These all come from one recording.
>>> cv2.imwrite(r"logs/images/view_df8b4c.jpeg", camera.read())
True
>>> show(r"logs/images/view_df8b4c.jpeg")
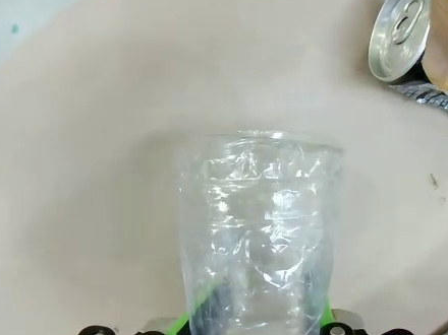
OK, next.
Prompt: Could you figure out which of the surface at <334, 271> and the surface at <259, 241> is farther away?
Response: surface at <334, 271>

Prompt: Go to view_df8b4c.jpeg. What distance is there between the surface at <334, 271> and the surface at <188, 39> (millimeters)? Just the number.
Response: 135

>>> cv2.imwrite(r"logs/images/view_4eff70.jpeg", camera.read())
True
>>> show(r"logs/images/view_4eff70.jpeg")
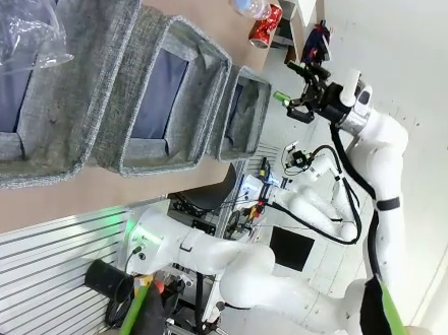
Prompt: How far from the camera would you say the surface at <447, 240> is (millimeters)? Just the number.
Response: 3302

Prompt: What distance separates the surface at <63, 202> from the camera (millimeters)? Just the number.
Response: 484

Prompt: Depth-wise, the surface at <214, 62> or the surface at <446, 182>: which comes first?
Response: surface at <214, 62>

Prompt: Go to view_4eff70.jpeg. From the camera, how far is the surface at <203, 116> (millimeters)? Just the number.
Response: 698

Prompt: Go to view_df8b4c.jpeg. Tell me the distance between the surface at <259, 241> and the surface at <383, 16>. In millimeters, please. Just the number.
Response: 118

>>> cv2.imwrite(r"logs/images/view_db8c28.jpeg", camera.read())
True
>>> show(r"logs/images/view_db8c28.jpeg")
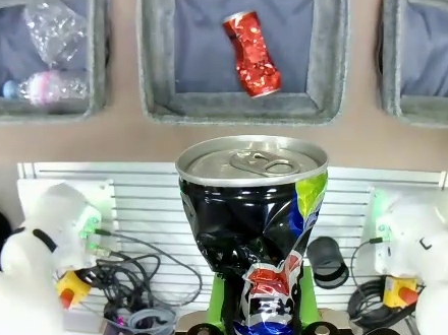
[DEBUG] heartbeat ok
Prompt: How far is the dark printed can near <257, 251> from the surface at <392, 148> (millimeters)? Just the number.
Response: 566

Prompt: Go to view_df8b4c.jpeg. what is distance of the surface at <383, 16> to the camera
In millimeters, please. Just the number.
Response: 150

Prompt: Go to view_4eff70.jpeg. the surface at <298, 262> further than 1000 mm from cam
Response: Yes.

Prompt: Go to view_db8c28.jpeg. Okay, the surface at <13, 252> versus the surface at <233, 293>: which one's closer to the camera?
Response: surface at <233, 293>

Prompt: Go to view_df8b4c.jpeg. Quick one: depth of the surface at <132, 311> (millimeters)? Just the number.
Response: 175

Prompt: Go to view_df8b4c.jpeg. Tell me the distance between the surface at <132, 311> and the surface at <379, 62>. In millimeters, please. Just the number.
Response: 169

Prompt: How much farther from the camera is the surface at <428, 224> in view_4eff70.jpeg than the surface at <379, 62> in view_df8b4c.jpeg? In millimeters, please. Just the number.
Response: 3225

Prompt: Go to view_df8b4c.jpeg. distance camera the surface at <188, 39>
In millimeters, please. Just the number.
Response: 155

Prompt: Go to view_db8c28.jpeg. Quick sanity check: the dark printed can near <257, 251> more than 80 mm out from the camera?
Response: Yes.

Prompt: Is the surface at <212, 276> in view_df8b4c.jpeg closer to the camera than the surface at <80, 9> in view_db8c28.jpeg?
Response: Yes.

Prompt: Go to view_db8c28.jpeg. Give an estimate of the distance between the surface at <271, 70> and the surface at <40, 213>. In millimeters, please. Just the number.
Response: 540

